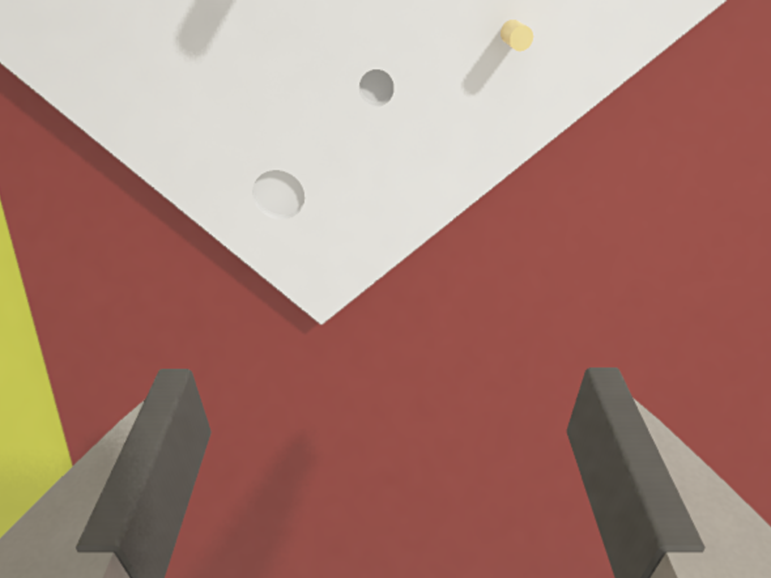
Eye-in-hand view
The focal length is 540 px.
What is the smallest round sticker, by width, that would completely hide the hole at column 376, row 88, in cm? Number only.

1.0

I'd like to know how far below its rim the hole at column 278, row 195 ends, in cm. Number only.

0.4

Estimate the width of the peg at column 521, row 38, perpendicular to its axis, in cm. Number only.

0.6

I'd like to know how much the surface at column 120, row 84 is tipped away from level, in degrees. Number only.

0

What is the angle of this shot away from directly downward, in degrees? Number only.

32

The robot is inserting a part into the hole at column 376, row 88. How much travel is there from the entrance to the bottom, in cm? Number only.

0.6

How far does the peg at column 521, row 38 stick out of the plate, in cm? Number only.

1.2

